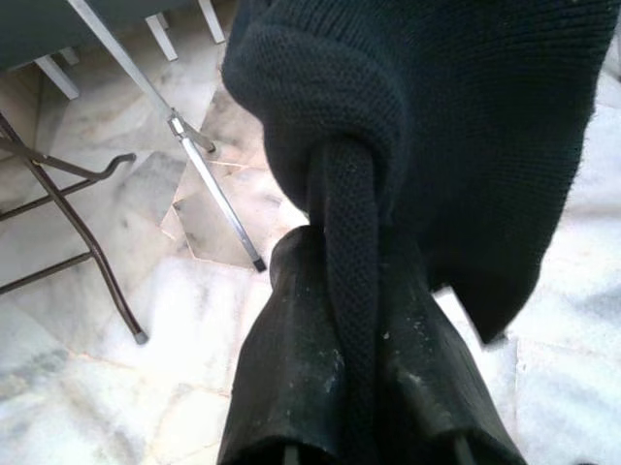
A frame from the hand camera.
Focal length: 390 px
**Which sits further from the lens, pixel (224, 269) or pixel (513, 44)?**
pixel (224, 269)

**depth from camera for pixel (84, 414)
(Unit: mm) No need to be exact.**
about 824 mm

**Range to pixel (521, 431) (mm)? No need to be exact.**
about 666 mm

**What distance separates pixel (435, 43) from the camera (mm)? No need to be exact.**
about 78 mm

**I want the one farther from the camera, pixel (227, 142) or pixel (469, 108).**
pixel (227, 142)

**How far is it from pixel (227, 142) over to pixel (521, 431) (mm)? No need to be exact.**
about 991 mm

